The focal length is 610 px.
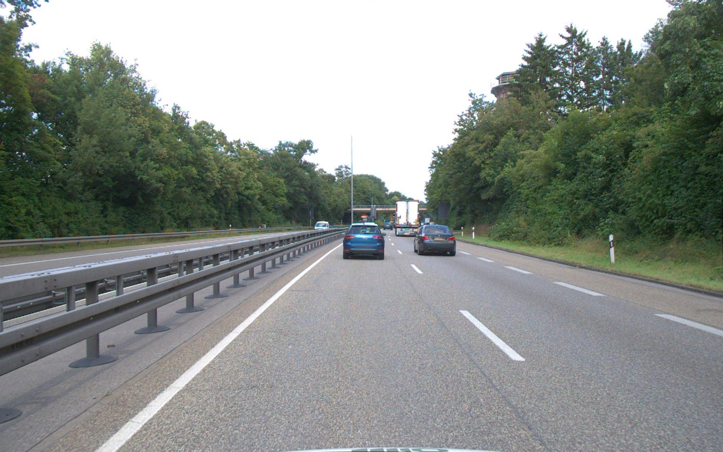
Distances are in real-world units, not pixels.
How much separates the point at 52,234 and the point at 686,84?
111ft

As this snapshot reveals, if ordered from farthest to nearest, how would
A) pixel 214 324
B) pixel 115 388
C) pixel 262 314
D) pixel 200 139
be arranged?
pixel 200 139 > pixel 262 314 > pixel 214 324 > pixel 115 388

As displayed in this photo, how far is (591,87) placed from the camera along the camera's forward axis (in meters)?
61.1

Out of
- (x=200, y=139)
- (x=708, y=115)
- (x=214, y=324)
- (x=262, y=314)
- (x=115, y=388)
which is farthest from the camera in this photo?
(x=200, y=139)

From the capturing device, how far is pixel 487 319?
9784 millimetres

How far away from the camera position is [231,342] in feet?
25.4

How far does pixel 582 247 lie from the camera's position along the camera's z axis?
3048 centimetres

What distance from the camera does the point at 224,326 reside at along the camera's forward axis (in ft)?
29.1

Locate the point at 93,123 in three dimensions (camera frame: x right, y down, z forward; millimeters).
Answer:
(-18581, -6379, 41290)

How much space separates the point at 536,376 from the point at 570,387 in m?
0.42

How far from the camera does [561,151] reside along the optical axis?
36.8m

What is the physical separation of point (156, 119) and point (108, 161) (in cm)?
1329

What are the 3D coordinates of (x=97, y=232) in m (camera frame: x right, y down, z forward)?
(-18.77, 0.69, 42.30)

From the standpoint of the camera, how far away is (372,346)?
7575mm

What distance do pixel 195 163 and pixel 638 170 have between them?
50.6 metres

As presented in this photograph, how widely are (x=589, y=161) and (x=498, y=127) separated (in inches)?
952

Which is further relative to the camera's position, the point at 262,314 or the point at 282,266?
the point at 282,266

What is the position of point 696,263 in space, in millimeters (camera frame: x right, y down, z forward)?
(10514, 1266, 19424)

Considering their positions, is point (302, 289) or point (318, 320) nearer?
point (318, 320)

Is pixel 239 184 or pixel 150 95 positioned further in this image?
pixel 239 184

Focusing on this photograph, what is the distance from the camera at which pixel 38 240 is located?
103ft

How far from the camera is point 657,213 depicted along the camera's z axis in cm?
2465

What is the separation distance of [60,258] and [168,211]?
105 ft
